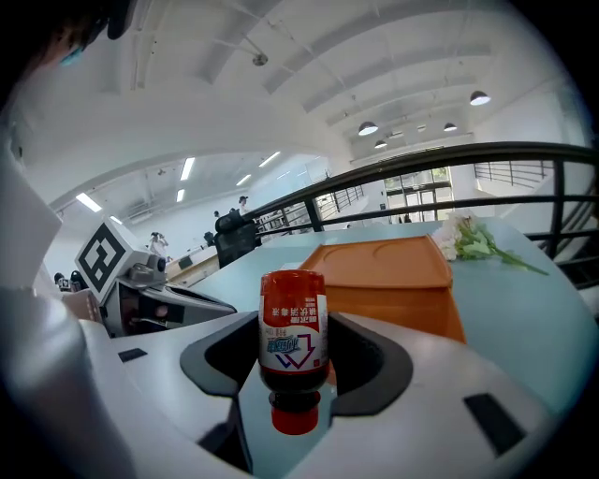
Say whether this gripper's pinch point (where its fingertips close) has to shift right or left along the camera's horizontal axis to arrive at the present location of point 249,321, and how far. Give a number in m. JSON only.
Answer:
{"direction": "left", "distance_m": 0.022}

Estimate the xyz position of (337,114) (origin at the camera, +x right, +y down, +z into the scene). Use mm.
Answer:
(1077, -3572, 3047)

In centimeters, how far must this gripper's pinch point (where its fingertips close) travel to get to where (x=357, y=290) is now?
14.1

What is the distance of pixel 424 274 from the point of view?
15.3cm

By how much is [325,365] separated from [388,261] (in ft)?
0.661

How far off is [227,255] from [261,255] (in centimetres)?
68.4

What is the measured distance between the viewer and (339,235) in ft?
2.013

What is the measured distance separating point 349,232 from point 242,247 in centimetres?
94.1

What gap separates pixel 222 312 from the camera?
0.135 meters

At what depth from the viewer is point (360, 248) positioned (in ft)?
0.935

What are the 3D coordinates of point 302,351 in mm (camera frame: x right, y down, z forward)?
(2, 61, 68)

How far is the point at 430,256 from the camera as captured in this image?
0.565 feet

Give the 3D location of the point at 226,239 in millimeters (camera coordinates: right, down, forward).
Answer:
(-682, -27, 1239)

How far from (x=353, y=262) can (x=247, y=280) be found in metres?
0.387

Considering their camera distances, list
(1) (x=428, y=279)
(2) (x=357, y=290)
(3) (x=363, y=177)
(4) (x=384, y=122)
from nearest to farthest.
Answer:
1. (1) (x=428, y=279)
2. (2) (x=357, y=290)
3. (3) (x=363, y=177)
4. (4) (x=384, y=122)

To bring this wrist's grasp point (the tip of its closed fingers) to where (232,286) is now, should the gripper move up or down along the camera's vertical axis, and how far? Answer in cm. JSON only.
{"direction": "down", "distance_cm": 10.7}

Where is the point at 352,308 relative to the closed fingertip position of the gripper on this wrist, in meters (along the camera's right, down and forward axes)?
(0.100, 0.061, 0.117)

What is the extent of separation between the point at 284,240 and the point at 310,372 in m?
0.818

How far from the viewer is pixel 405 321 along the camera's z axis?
0.161m

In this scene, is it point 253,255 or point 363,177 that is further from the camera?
point 253,255

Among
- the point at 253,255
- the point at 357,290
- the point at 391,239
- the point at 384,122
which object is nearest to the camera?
the point at 357,290

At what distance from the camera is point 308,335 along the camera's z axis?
0.072m

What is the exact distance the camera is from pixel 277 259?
0.591 meters

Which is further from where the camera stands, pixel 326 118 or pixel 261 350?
pixel 326 118

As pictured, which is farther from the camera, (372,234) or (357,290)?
(372,234)

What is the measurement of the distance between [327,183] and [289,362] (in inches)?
29.84

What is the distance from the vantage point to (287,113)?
2759 mm
